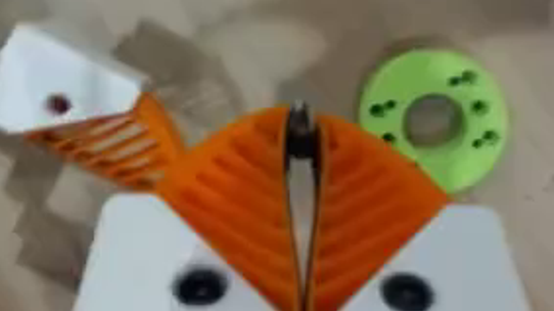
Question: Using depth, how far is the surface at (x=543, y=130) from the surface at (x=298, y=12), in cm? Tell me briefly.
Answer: Around 16.6 cm, point to point.

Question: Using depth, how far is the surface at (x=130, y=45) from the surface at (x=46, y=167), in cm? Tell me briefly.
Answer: Around 9.8 cm, point to point.

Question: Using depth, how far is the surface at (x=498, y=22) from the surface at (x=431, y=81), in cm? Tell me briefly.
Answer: Around 5.6 cm, point to point.

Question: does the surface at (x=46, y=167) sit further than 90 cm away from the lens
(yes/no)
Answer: no

